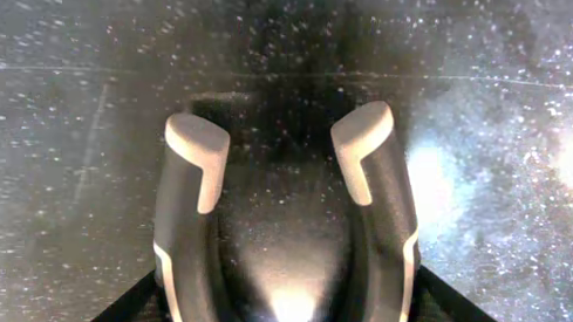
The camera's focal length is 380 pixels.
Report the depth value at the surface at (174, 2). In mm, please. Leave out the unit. 76
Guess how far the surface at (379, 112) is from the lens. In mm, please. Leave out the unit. 76
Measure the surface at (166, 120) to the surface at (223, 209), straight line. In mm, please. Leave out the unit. 25
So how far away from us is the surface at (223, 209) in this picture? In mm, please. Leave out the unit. 91
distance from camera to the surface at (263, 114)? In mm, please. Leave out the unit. 84
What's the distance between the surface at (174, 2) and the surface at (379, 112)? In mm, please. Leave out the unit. 47
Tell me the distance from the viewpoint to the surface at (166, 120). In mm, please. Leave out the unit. 84
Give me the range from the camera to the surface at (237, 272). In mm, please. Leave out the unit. 97
